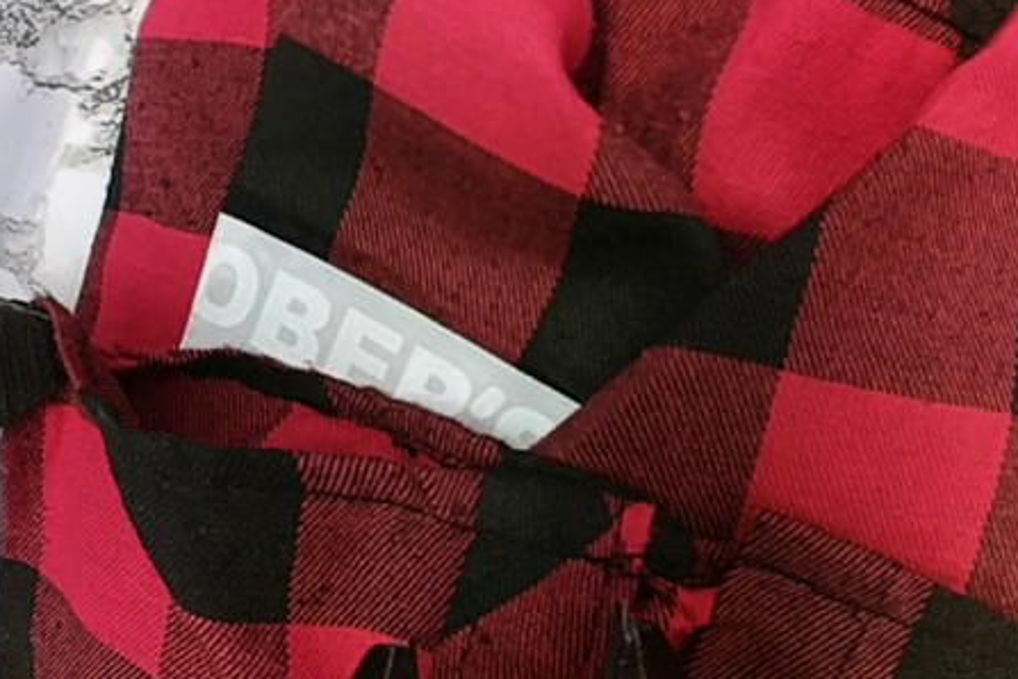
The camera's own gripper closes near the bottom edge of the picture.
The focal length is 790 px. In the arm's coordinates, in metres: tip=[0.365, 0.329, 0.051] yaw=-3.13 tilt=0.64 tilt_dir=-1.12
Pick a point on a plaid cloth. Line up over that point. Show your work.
Plaid cloth: at (766, 85)
Spot straight below the gripper: (511, 652)
Error right in the image ~ 0.039 m
Error up in the image ~ 0.082 m
Image right, in the arm's axes = (cos(yaw), sin(yaw)) = (cos(-3.13), sin(-3.13)) = (-1.000, -0.012)
Image up, in the arm's axes = (-sin(yaw), cos(yaw)) = (0.012, -1.000)
Move = error right * image right + error up * image up = 0.039 * (-1.000, -0.012) + 0.082 * (0.012, -1.000) = (-0.038, -0.082) m
Goal = tip + move = (0.365, 0.329) + (-0.038, -0.082) = (0.327, 0.247) m
Distance to move = sqrt((-0.038)**2 + (-0.082)**2) = 0.090 m
Lined up to begin with (within 0.02 m)? 0.090 >= 0.02, so no
